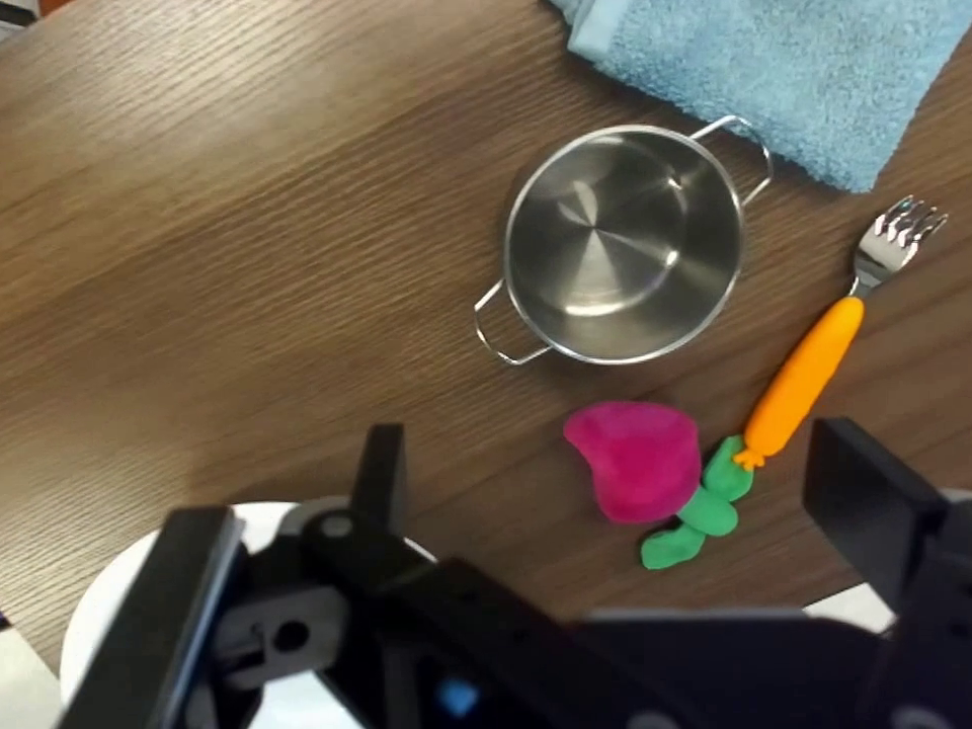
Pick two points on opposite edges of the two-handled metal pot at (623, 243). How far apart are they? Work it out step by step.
True size: about 10.7 cm
Edges: (514, 200), (734, 281)
Size in the image = sqrt((734 - 514)^2 + (281 - 200)^2) = 234 px
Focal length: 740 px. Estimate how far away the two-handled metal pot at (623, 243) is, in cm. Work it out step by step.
Depth = focal length * true size / size in the image = 740 * 10.7 / 234 = 33.8 cm
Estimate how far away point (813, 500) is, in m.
0.161
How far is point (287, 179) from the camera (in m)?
0.354
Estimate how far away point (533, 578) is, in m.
0.432
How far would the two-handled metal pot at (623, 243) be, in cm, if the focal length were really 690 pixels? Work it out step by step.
Depth = focal length * true size / size in the image = 690 * 10.7 / 234 = 31.6 cm
